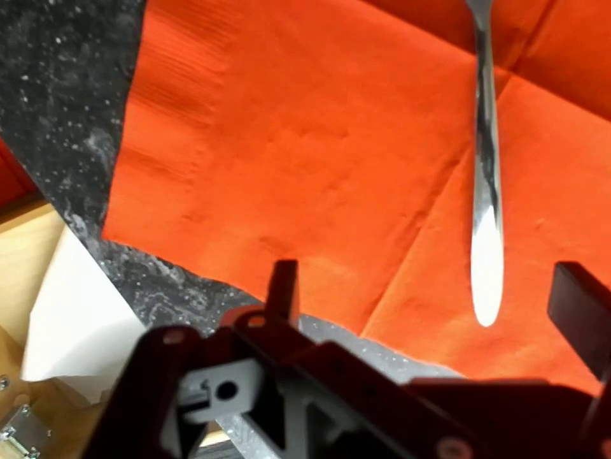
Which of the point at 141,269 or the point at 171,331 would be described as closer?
the point at 171,331

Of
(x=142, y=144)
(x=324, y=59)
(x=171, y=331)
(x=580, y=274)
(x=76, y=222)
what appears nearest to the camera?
(x=171, y=331)

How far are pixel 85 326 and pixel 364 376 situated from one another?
0.400 metres

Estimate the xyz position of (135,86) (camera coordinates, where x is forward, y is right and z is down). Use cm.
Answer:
(17.6, -6.2, -5.2)

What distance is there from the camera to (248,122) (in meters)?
0.177

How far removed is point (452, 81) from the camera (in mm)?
160

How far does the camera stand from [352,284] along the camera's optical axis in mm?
204

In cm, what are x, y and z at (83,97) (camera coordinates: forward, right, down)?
(18.2, -8.3, -4.9)

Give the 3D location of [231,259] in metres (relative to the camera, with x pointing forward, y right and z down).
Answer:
(0.206, -0.032, 0.013)

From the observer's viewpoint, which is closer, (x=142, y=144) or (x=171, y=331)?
(x=171, y=331)

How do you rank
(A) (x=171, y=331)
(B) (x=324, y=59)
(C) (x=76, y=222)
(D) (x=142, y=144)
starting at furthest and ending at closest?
(C) (x=76, y=222)
(D) (x=142, y=144)
(B) (x=324, y=59)
(A) (x=171, y=331)

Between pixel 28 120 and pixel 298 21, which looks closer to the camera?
pixel 298 21

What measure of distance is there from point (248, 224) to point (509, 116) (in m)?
0.109

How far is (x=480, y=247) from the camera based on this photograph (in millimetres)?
183

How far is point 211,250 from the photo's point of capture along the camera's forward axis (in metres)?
0.205

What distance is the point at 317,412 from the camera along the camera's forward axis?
0.301 feet

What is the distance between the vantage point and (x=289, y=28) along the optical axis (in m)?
0.160

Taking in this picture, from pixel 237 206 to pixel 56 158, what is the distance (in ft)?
0.242

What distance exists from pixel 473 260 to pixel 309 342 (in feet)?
0.347

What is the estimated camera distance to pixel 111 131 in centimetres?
18.7

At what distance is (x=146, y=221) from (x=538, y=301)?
6.76 inches

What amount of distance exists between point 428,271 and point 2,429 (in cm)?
41.1

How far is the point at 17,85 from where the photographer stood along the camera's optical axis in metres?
0.183
